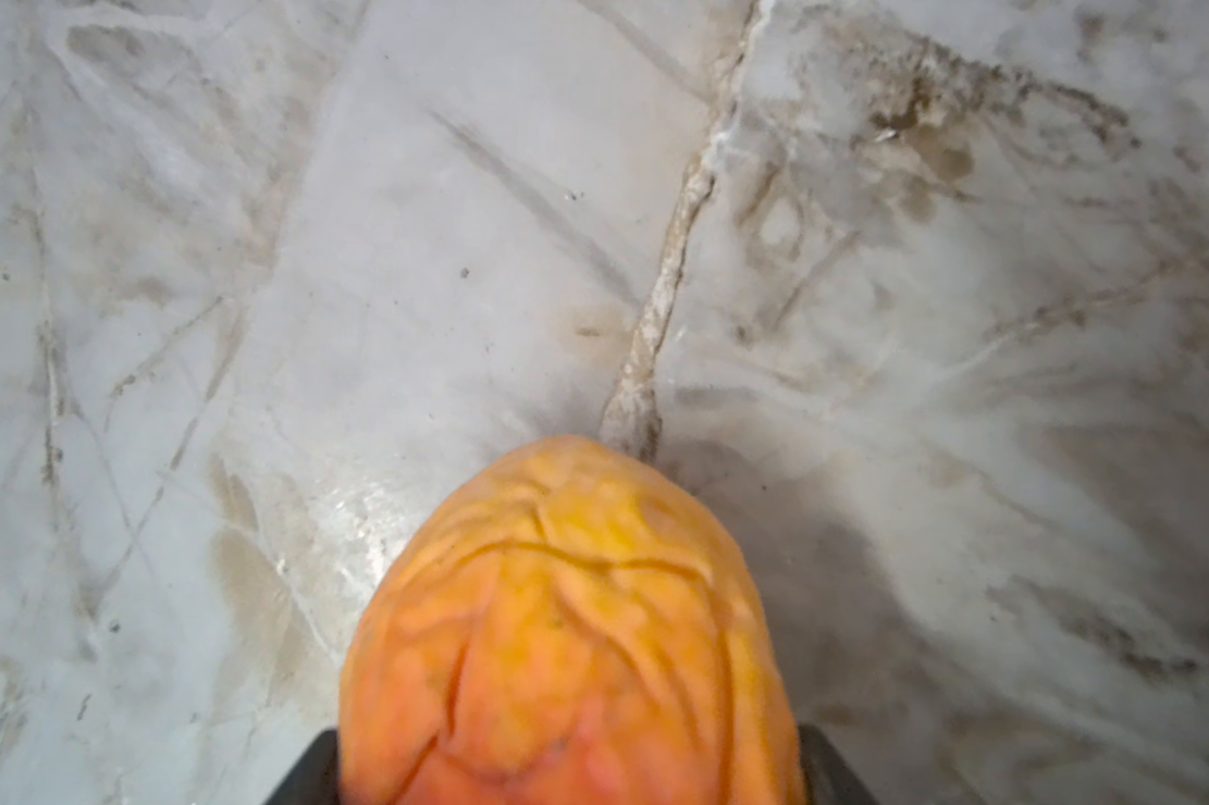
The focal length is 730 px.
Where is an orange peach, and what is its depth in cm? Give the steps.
Position in the image: (559, 663)
Opposite edges: (341, 722), (793, 722)
Apparent size = 793 − 341 = 452 px
True size ≈ 4.8 cm
Depth = focal length × true size ÷ apparent size = 730 × 4.8 ÷ 452 = 7.8 cm
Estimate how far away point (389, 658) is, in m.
0.078
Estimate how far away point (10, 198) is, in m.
0.170
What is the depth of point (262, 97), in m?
0.162
